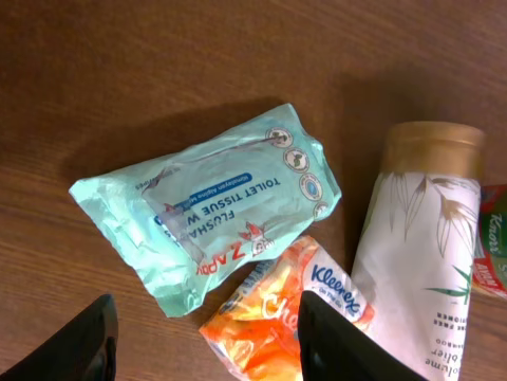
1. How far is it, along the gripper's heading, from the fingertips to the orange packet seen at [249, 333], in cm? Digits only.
4.7
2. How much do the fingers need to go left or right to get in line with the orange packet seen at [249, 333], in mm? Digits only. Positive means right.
20
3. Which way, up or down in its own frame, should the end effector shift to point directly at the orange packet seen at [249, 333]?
down
